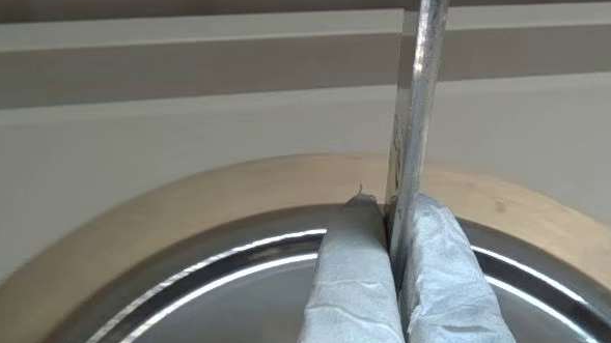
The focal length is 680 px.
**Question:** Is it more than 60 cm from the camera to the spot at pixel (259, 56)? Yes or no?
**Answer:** no

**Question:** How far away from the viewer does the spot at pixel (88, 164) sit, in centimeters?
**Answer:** About 28.2 cm.

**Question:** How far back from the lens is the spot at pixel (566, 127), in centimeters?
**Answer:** I'd say 31.9 cm.

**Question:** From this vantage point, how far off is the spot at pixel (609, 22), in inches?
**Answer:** Depth: 12.9 in.

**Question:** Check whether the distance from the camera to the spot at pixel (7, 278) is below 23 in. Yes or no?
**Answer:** yes

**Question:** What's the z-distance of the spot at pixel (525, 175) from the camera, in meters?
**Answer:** Estimated at 0.299 m.

